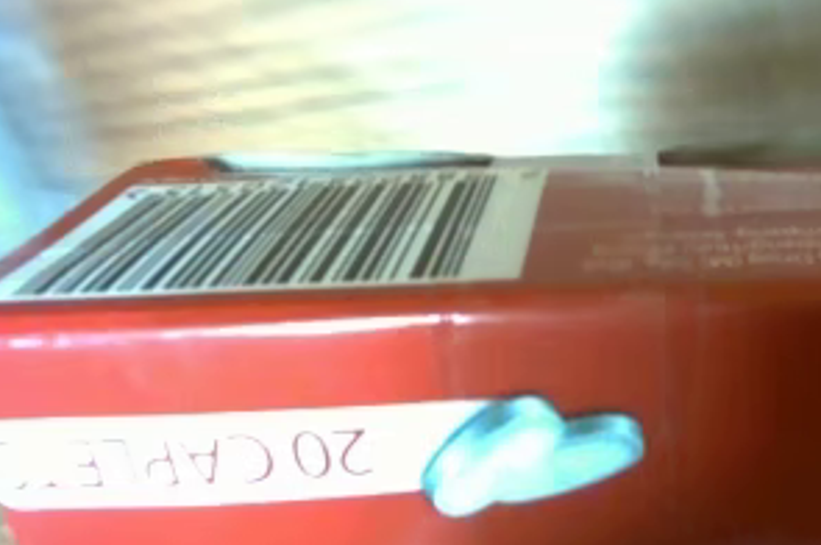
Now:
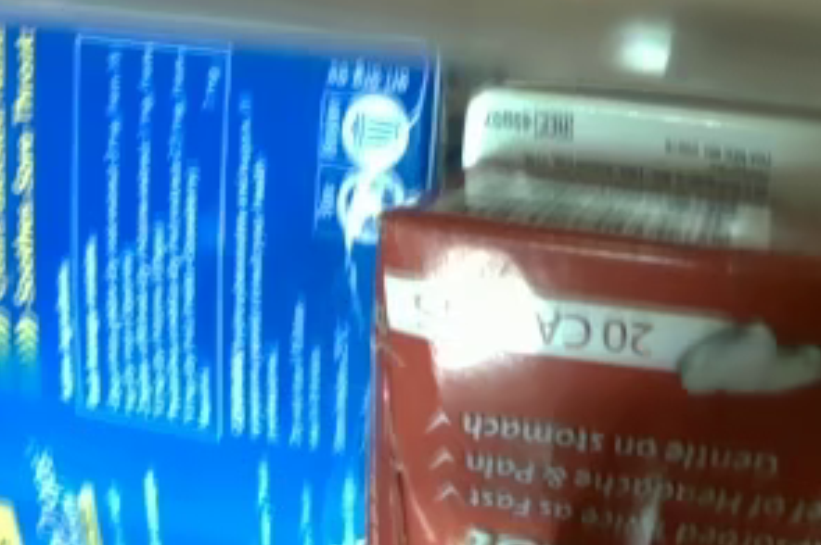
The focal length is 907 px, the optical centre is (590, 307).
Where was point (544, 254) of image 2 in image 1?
moved
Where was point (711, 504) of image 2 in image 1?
moved
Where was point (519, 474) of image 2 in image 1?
moved
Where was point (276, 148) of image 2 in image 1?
out of view
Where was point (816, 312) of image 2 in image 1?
moved
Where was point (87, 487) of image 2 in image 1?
out of view
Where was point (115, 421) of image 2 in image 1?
out of view
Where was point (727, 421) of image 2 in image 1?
moved
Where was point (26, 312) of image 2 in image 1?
out of view
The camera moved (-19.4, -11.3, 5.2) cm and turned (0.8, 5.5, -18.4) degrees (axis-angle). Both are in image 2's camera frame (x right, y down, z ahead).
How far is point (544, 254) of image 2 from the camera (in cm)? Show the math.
Same point in image 1: it moved, so can't triangulate
Depth ≈ 8.6 cm
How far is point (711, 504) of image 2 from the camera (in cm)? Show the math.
Same point in image 1: it moved, so can't triangulate
Depth ≈ 9.0 cm
